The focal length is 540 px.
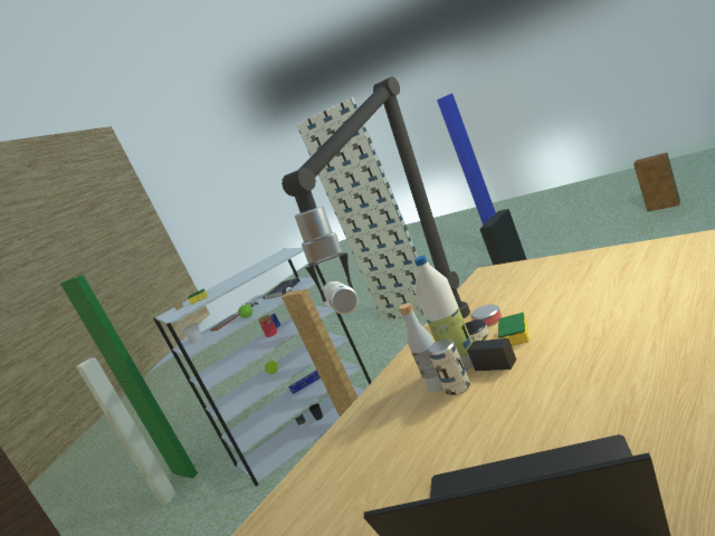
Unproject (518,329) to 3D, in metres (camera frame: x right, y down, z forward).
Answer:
(0.414, 0.159, 1.383)

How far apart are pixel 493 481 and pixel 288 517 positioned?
1.436ft

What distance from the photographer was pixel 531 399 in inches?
45.45

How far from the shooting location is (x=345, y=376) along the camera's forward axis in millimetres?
2739

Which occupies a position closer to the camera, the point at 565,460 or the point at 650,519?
the point at 650,519

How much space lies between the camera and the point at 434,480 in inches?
40.21

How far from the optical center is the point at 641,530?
694 millimetres

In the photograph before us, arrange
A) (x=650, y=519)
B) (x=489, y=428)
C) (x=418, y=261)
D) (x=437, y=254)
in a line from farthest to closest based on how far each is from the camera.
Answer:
(x=437, y=254) → (x=418, y=261) → (x=489, y=428) → (x=650, y=519)

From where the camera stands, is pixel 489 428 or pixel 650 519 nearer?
pixel 650 519

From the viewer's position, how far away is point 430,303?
52.54 inches

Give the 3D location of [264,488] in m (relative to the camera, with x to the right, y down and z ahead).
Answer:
(-0.461, 1.089, 2.662)

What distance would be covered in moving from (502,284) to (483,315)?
0.962 ft

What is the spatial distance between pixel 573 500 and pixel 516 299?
103.3cm

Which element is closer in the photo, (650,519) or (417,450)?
(650,519)

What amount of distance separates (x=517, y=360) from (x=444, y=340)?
0.192 metres

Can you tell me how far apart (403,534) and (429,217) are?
1.051 metres

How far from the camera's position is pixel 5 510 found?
192.4cm

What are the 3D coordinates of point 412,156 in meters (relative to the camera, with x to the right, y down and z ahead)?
(0.165, -0.331, 1.604)

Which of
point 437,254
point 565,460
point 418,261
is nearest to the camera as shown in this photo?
point 565,460

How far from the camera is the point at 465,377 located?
128.5cm

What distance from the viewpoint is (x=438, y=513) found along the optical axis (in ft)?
2.252

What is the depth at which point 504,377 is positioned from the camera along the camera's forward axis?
1.274 m

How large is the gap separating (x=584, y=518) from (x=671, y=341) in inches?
24.35
